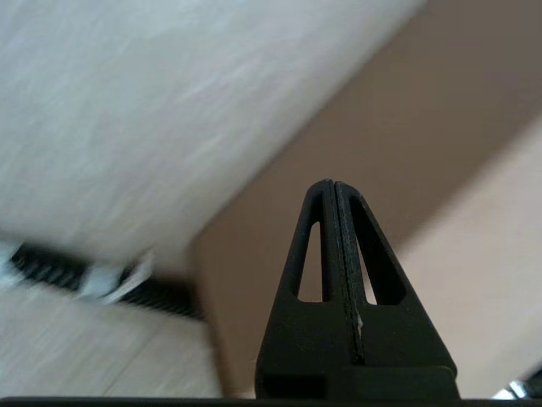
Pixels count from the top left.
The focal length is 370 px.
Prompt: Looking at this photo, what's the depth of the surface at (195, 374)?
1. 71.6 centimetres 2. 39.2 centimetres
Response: 2.

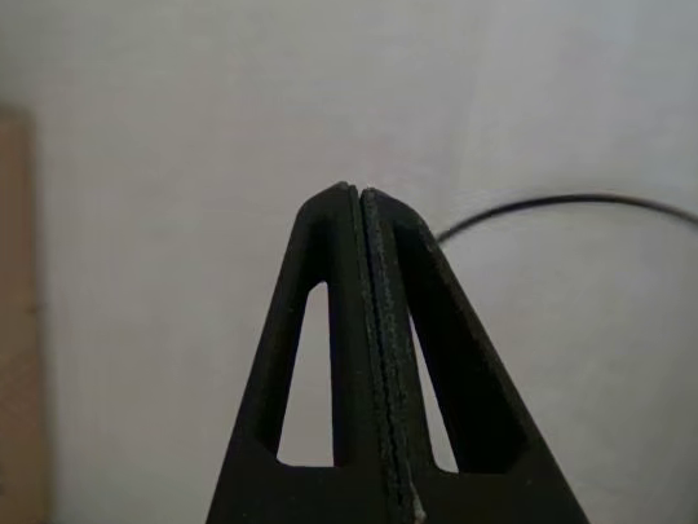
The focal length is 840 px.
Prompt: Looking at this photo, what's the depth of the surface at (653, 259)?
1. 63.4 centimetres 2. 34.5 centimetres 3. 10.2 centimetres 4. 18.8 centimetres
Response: 1.

